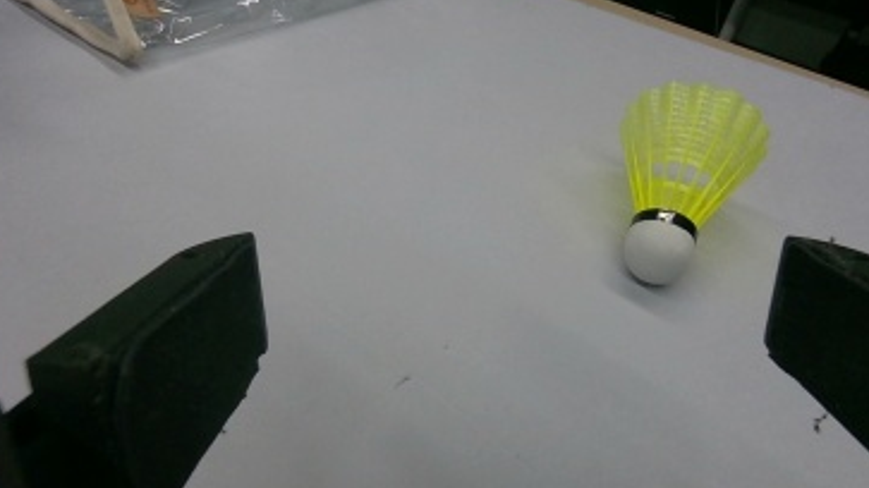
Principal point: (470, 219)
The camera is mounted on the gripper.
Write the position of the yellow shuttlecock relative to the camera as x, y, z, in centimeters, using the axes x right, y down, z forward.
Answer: (9.3, -3.7, 21.4)
